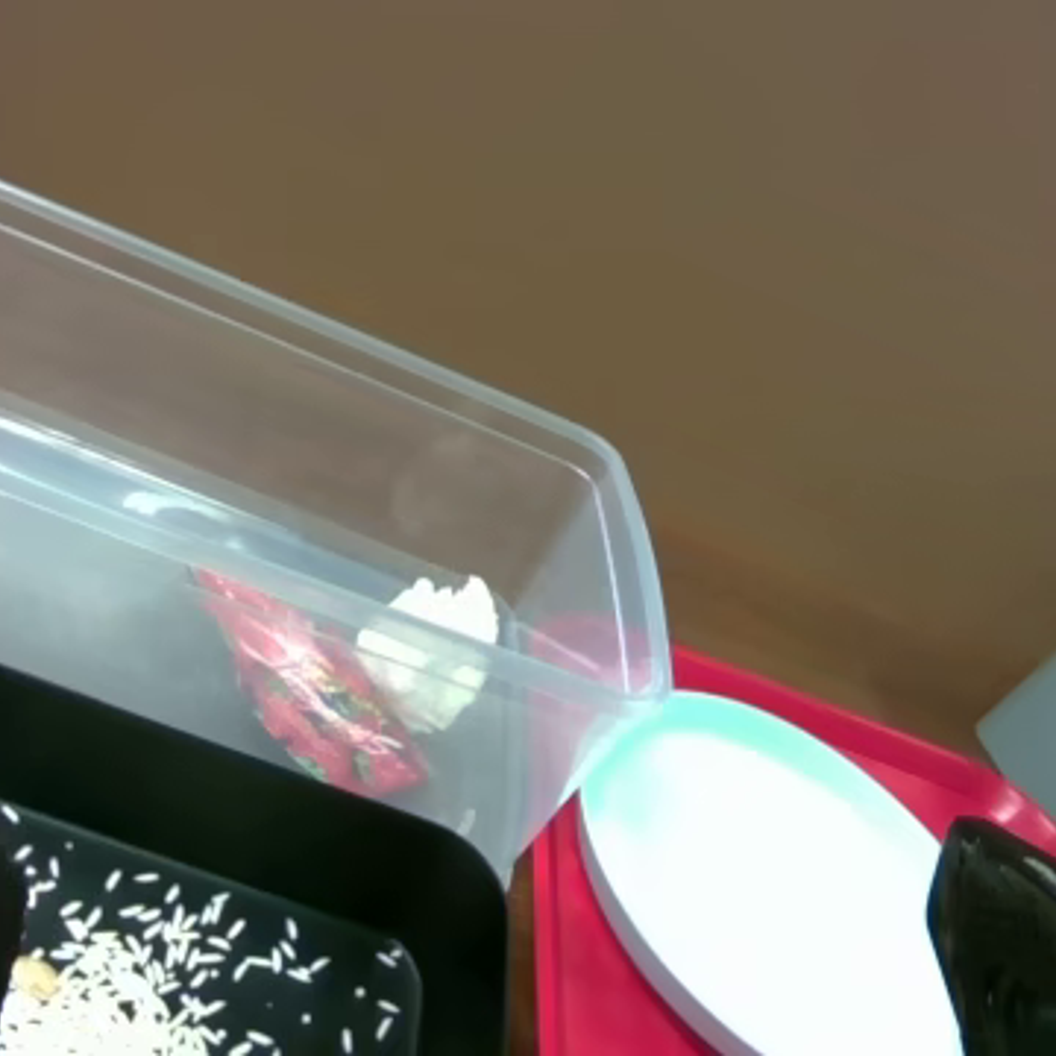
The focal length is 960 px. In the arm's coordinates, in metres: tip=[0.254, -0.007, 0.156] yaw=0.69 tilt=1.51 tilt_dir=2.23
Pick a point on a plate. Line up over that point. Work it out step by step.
Plate: pixel (758, 855)
Going straight down, the gripper lands: below the image
Error right in the image ≈ 0.195 m
Error up in the image ≈ 0.201 m
Image right, in the arm's axes = (cos(yaw), sin(yaw)) = (cos(0.69), sin(0.69)) = (0.771, 0.637)
Image up, in the arm's axes = (-sin(yaw), cos(yaw)) = (-0.637, 0.771)
Move = error right × image right + error up × image up = 0.195 × (0.771, 0.637) + 0.201 × (-0.637, 0.771) = (0.022, 0.279) m
New position = tip + move = (0.254, -0.007) + (0.022, 0.279) = (0.276, 0.272) m
Length of the move = √(0.022² + 0.279²) = 0.280 m
Lined up to begin with (within 0.02 m)? 0.280 ≥ 0.02, so no
